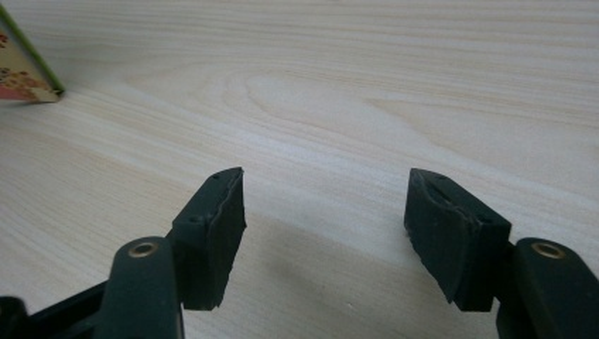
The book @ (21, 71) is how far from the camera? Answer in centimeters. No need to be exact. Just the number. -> 19
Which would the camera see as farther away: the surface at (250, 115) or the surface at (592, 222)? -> surface at (250, 115)
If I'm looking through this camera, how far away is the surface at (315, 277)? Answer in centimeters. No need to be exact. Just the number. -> 11
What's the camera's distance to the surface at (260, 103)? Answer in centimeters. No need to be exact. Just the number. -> 17
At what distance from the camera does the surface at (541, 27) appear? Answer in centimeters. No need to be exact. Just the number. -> 15
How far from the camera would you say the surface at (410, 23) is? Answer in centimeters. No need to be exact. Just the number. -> 17
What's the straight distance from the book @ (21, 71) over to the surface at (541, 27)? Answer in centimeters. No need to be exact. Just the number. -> 30
